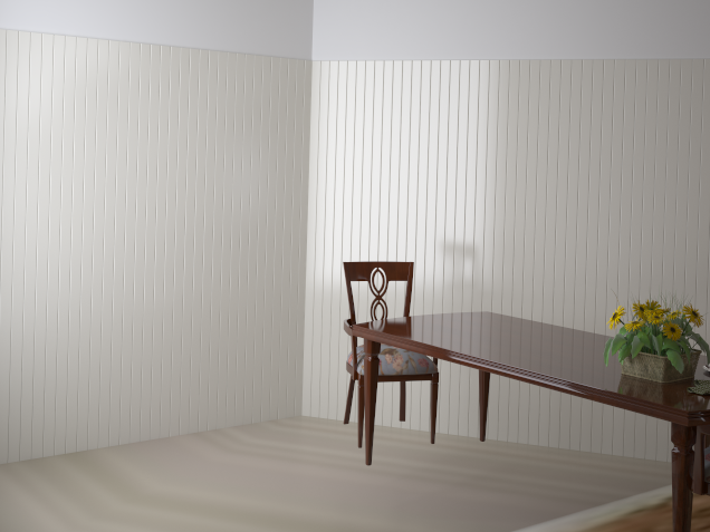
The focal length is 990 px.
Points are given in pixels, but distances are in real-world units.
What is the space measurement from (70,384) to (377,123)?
2008mm

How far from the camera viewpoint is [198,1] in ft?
16.1

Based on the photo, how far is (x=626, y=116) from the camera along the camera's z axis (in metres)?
4.74

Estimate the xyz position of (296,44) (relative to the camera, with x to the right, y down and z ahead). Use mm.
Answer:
(-318, -1202, 5273)

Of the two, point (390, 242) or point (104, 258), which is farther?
point (390, 242)

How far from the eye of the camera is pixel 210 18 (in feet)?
16.3

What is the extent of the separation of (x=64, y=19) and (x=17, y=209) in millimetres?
897

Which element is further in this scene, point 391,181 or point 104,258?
point 391,181

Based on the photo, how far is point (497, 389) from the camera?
5113 mm

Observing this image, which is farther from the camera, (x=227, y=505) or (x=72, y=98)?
(x=72, y=98)

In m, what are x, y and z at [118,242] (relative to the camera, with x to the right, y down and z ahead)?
(-1.13, -0.12, 4.81)

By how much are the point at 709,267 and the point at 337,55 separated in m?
2.21

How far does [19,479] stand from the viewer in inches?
174

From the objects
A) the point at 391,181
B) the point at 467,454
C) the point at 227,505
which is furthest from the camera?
the point at 391,181

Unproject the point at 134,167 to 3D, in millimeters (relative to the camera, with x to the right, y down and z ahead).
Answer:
(-1068, -479, 4809)

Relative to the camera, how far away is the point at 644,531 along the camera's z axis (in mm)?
3930

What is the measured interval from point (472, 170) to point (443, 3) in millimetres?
884

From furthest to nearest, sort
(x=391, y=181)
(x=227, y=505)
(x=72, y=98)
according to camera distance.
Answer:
(x=391, y=181) > (x=72, y=98) > (x=227, y=505)

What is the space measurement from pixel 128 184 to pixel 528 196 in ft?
6.49

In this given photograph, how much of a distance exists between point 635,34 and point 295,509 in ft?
8.91

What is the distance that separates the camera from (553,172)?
16.1 feet

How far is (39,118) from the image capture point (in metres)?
4.51

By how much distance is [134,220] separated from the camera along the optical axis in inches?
191
